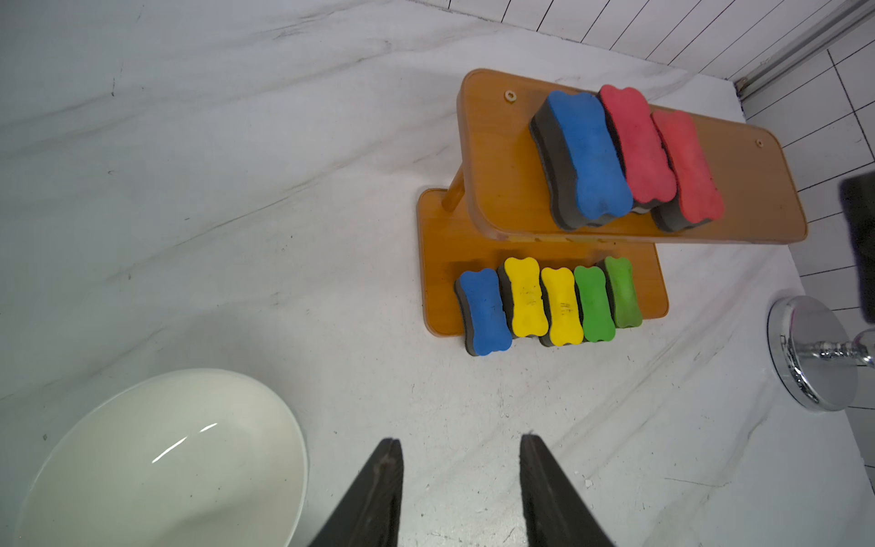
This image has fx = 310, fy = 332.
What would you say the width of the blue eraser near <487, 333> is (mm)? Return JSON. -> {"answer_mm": 36}
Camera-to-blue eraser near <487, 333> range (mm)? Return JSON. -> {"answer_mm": 261}
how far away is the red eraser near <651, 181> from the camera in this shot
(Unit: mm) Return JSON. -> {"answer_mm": 173}
